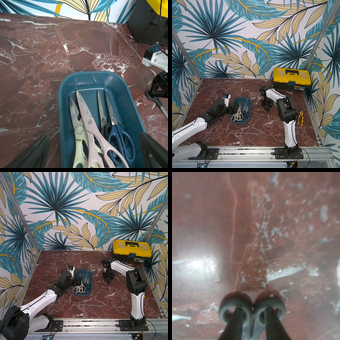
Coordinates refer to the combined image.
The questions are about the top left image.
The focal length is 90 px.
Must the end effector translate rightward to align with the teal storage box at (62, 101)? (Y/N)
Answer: N.
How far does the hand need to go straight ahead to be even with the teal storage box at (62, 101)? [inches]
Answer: 3.4 in.
